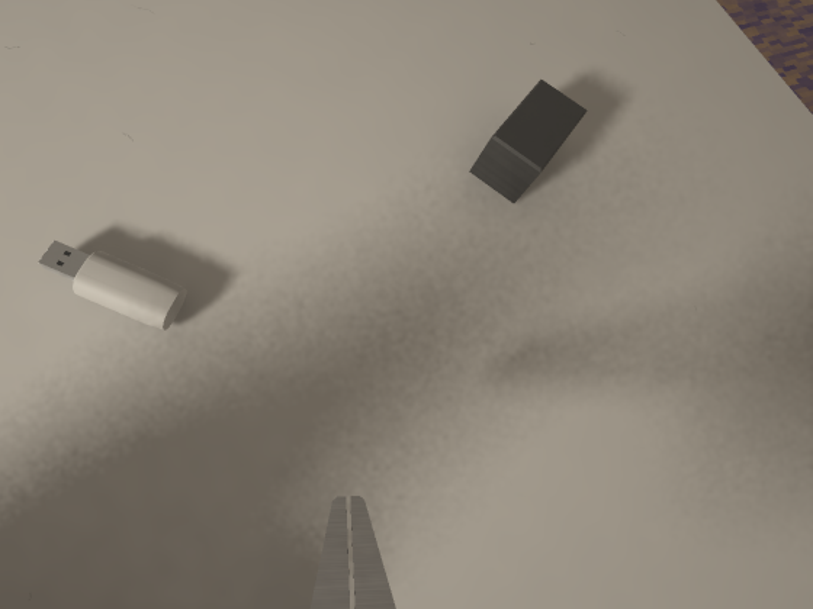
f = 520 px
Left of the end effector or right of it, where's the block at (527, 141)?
Right.
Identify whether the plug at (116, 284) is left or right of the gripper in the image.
Left.
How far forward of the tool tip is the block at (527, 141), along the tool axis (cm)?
Approx. 9.5 centimetres.
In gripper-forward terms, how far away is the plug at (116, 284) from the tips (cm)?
Approx. 5.2 centimetres.
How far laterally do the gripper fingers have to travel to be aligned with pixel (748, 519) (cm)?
12.6 centimetres to the right.
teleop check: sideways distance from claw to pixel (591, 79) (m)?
0.112 metres to the right.
